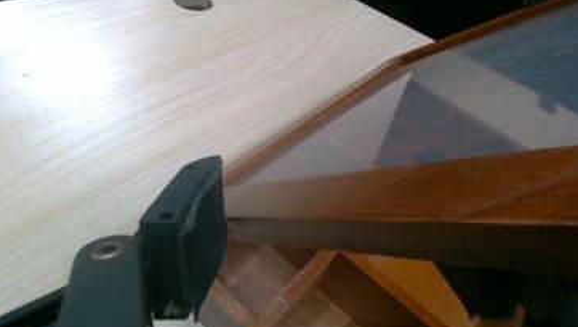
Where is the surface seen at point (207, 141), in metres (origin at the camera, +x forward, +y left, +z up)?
(0.289, 0.068, 0.018)

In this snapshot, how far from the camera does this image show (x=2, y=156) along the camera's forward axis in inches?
9.40

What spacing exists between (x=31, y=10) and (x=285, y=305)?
40.9 cm

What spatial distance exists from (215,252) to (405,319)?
0.130 meters

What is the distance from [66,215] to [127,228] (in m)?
0.040

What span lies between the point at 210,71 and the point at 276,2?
208 mm

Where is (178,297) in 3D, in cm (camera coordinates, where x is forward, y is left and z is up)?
(7.4, 2.4, -2.8)

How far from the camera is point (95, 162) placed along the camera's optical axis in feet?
0.824

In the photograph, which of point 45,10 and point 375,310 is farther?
point 45,10

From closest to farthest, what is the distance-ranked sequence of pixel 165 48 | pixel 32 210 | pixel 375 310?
pixel 375 310 → pixel 32 210 → pixel 165 48

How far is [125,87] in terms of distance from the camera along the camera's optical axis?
31.2 centimetres

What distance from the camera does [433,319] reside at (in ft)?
0.555

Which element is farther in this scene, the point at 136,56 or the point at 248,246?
the point at 136,56

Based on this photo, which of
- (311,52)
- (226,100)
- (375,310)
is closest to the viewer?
(375,310)

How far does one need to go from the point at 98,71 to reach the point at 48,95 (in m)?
0.050

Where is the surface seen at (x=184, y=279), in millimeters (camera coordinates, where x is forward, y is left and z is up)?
(74, 22, -25)

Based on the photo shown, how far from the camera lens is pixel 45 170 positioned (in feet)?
0.783

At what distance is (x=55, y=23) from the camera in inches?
13.97

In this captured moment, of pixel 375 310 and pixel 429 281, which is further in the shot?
pixel 429 281

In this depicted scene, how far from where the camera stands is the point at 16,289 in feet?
0.614

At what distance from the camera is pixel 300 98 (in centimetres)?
35.6

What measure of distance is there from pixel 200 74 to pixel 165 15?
0.405 feet

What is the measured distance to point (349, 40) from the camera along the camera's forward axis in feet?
1.532
